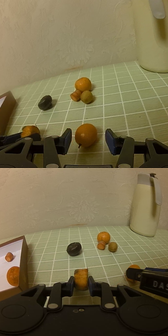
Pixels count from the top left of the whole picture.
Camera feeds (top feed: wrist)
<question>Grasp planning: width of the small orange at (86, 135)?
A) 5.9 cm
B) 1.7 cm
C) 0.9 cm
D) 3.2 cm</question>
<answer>D)</answer>
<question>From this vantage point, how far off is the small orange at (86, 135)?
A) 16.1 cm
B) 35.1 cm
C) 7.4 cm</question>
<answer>A)</answer>
